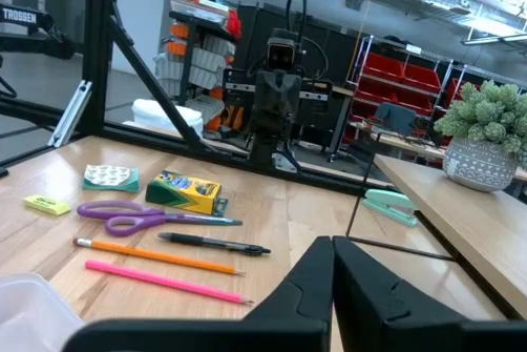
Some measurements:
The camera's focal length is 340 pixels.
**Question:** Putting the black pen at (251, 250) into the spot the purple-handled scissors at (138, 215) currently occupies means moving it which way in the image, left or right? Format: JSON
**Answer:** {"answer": "left"}

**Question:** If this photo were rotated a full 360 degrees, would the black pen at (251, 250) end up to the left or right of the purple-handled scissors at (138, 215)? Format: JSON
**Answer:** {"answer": "right"}

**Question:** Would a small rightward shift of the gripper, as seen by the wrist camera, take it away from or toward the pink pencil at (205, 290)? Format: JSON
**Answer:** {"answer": "away from"}

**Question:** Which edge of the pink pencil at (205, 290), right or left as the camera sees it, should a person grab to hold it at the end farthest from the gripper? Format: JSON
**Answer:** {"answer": "left"}

